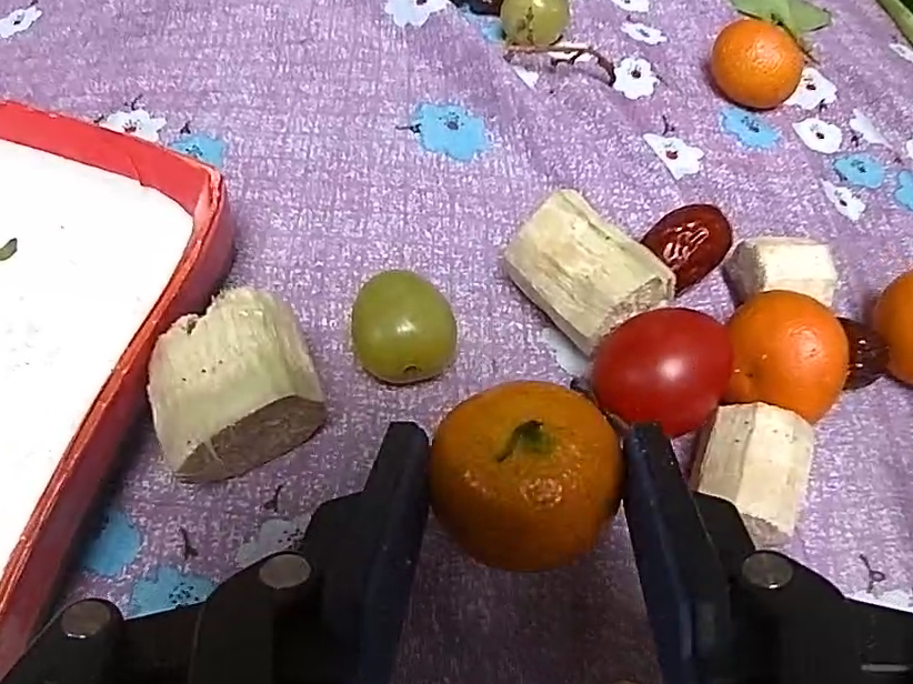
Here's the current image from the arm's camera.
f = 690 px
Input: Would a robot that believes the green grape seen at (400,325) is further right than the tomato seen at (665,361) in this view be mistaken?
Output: yes
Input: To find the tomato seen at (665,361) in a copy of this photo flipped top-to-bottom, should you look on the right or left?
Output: right
